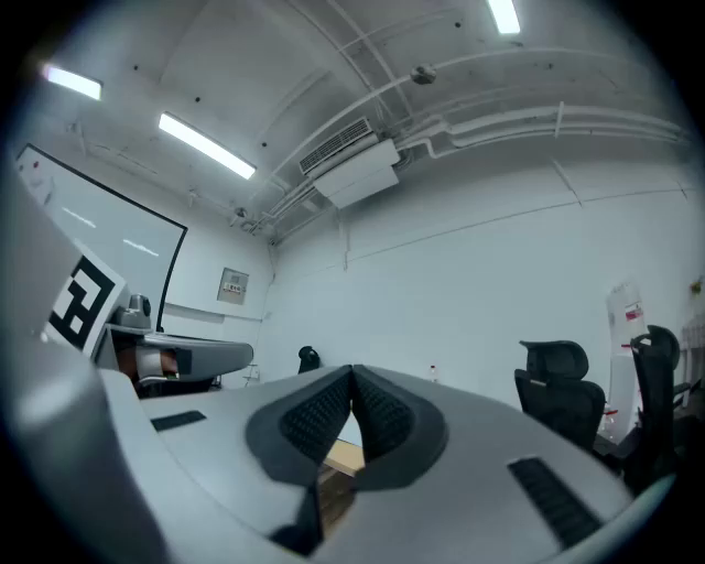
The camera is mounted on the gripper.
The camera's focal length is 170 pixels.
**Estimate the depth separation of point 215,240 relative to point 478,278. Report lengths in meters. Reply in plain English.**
Seen from the camera, point 215,240 lies further off than point 478,278 by about 1.01 meters.

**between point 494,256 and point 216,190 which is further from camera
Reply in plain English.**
When point 494,256 and point 216,190 are compared by camera distance, the farther is point 216,190.

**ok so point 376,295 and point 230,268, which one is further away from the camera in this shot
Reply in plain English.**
From the camera's viewpoint, the farther of point 376,295 and point 230,268 is point 230,268.

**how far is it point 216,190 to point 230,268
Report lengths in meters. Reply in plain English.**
The actual distance between point 216,190 and point 230,268 is close to 1.28 meters.

